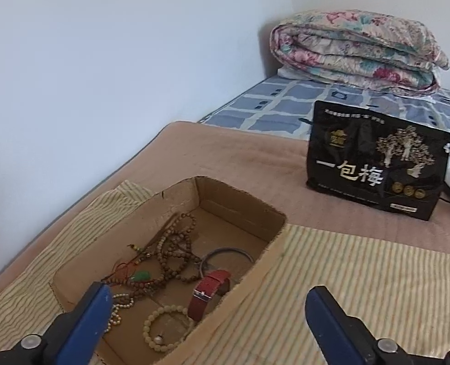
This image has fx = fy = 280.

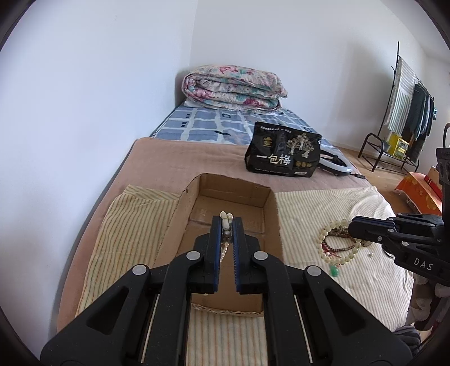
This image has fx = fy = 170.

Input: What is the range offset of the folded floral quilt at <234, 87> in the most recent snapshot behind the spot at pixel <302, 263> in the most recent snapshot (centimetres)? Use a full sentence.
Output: Along the optical axis, the folded floral quilt at <234, 87> in the most recent snapshot is offset behind the spot at pixel <302, 263> in the most recent snapshot by 79.2 cm.
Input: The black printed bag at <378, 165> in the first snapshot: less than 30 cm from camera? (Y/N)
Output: N.
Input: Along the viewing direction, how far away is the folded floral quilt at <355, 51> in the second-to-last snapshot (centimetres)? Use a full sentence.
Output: The folded floral quilt at <355, 51> in the second-to-last snapshot sits 95.2 cm from the camera.
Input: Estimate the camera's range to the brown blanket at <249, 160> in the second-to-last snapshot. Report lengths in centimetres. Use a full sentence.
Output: The distance from the camera to the brown blanket at <249, 160> in the second-to-last snapshot is 56.9 cm.
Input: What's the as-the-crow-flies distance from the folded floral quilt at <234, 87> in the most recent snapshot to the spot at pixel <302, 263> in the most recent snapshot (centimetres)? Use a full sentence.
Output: The actual distance between the folded floral quilt at <234, 87> in the most recent snapshot and the spot at pixel <302, 263> in the most recent snapshot is close to 111.6 cm.
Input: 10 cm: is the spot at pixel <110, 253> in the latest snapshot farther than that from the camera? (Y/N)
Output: Y.
